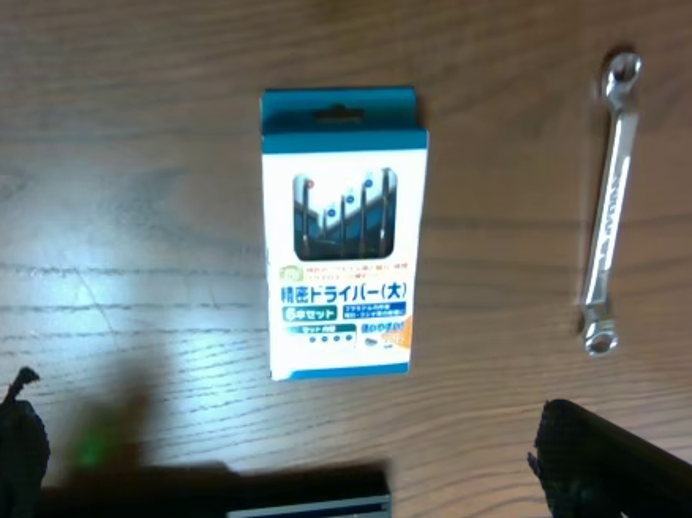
**Question:** Estimate how much forward motion is left before the fingertips come level with the screwdriver pack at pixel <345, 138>. Round it.
**Answer:** 16 centimetres

**Question:** Estimate how much forward motion is left before the fingertips come level with the silver metal wrench at pixel <623, 73>. Round it.
**Answer:** 19 centimetres

**Question:** Horizontal and vertical move so the jaws point at the silver metal wrench at pixel <623, 73>? Round it.
**Answer:** Right: 16 centimetres, up: 5 centimetres

